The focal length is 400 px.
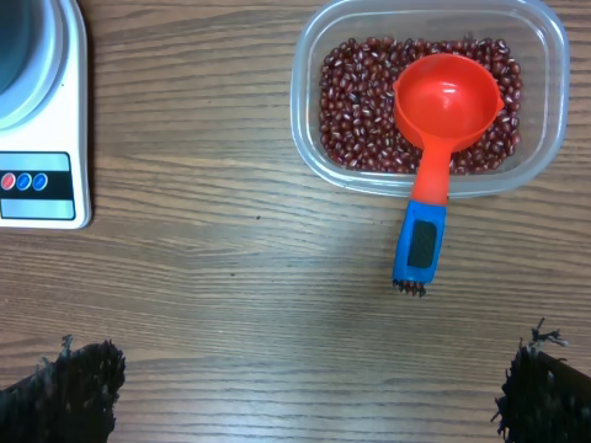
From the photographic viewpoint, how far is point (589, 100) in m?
0.28

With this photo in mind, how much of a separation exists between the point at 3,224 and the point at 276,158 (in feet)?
0.77

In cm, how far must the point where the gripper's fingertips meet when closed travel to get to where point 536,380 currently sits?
4.9

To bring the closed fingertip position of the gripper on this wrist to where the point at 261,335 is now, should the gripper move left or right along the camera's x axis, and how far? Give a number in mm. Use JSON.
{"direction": "left", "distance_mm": 32}

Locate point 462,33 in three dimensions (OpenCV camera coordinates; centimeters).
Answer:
(10.9, -12.3, 25.3)

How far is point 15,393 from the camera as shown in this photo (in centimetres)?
6.9

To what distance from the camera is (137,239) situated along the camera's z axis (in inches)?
13.44

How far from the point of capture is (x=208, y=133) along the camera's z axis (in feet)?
1.07

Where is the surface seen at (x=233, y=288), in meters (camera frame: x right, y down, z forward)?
(-0.050, 0.055, 0.330)

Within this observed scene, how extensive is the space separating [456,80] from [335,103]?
0.08m

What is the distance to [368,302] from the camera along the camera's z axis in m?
0.31

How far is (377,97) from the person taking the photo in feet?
0.91

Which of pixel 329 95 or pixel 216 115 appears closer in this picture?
pixel 329 95

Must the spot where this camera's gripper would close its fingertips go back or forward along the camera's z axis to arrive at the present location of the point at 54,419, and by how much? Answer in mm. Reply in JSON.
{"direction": "back", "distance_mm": 18}

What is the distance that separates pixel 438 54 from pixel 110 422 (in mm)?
259

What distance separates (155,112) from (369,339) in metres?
0.25

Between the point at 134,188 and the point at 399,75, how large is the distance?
22.8 cm

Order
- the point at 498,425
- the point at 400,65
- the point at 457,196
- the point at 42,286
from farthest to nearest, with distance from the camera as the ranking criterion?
the point at 42,286 > the point at 498,425 > the point at 400,65 > the point at 457,196

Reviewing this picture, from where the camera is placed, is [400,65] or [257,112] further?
[257,112]

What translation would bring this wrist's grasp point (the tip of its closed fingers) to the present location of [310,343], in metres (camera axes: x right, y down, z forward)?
(0.007, 0.064, 0.227)

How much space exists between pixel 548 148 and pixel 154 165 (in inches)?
11.24

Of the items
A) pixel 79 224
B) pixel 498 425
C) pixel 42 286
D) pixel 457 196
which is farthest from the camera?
pixel 42 286

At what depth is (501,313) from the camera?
0.970 ft

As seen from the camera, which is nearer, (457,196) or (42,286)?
(457,196)

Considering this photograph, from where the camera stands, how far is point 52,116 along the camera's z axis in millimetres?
322

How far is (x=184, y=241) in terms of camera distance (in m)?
0.34

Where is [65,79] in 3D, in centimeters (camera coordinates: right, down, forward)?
(-17.8, -11.1, 31.9)
